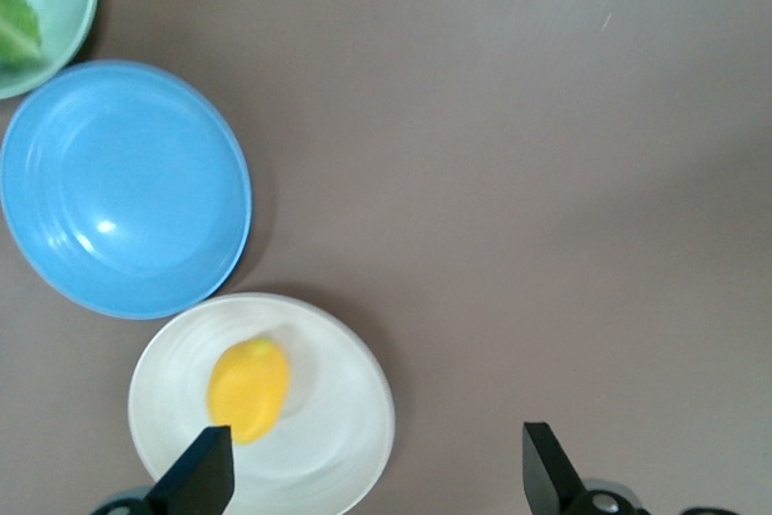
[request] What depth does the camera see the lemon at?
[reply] 374 mm.
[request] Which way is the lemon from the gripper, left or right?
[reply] Left.
